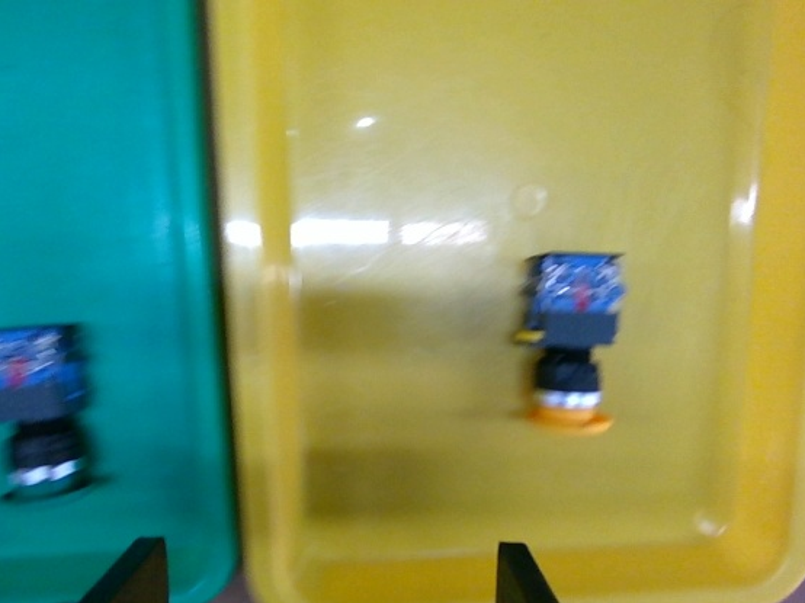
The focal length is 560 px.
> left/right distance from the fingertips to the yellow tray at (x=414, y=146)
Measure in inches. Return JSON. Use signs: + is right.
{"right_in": 1.2}
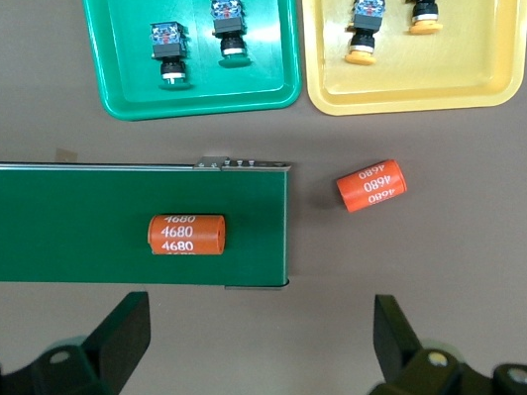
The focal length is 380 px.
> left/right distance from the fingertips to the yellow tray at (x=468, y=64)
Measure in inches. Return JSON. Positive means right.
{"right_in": 9.5}
